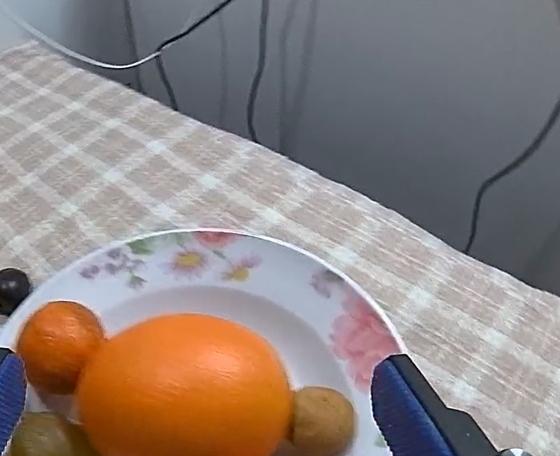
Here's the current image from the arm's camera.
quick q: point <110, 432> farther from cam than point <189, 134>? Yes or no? no
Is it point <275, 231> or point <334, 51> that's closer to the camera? point <275, 231>
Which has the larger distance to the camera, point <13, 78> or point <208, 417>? point <13, 78>
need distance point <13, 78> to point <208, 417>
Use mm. ~390 mm
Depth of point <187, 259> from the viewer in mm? ~230 mm
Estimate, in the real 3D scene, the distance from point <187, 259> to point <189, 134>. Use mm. ~135 mm
